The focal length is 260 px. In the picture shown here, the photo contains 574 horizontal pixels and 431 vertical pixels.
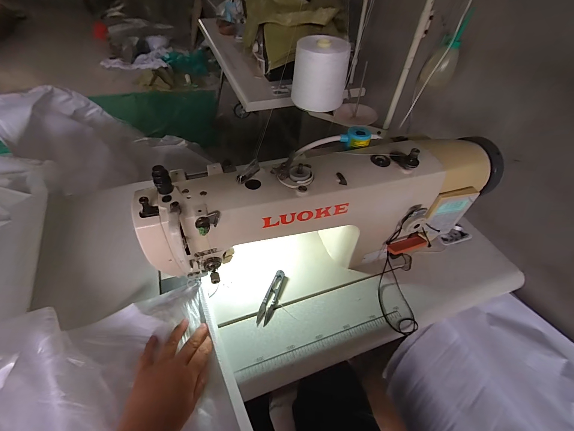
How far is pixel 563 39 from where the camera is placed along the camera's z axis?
650 mm

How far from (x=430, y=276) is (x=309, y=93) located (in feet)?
1.863

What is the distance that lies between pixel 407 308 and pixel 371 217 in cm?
18.8

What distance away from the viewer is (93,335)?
0.414m

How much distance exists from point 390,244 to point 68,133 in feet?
4.767

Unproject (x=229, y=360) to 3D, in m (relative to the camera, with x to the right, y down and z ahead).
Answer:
(-0.087, 0.218, 0.398)

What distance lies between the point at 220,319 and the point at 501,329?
2.324 feet

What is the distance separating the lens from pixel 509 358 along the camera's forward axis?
2.110 feet

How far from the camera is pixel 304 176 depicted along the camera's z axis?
0.362 metres

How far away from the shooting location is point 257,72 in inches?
48.23

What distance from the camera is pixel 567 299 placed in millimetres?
763

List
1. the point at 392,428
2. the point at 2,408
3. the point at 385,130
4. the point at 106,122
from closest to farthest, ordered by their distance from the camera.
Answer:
the point at 2,408, the point at 385,130, the point at 392,428, the point at 106,122

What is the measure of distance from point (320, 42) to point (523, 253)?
996 millimetres

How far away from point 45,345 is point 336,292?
17.34 inches

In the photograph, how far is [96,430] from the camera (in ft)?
1.044

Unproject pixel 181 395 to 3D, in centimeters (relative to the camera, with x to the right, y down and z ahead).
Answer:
(-13.7, 23.3, 34.3)

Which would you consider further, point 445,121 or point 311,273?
point 445,121

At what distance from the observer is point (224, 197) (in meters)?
0.337

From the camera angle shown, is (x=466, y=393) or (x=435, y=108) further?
(x=435, y=108)

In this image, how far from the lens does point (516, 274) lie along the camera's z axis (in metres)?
0.574

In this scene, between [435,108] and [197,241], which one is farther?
[435,108]

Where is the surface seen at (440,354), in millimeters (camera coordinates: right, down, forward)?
(358, 326, 619)

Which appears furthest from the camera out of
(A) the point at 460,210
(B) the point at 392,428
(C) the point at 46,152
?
(C) the point at 46,152
